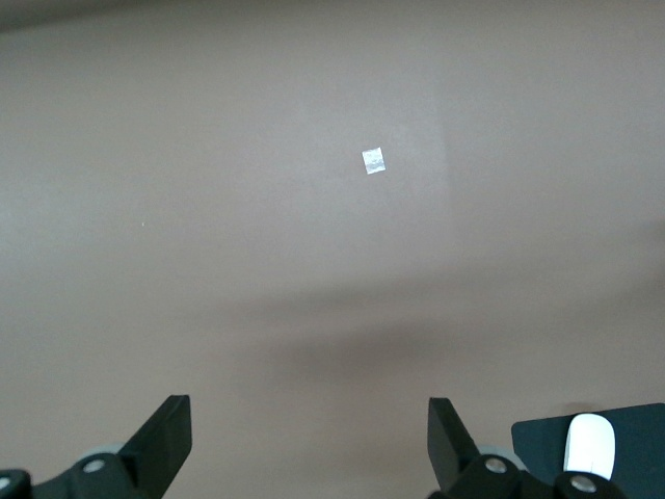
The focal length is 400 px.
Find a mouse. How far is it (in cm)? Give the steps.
Position in the image: (589, 446)
Endpoints: (567, 442), (614, 448)
Apparent size = sqrt((614 - 567)**2 + (448 - 442)**2) = 47 px
Physical size ~ 6.0 cm
Depth = focal length * physical size / apparent size = 400 * 6.0 / 47 = 51.1 cm
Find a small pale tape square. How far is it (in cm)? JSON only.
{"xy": [374, 160], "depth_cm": 52.2}
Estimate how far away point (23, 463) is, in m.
0.599
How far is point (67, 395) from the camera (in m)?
0.583
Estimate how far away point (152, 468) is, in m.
0.119
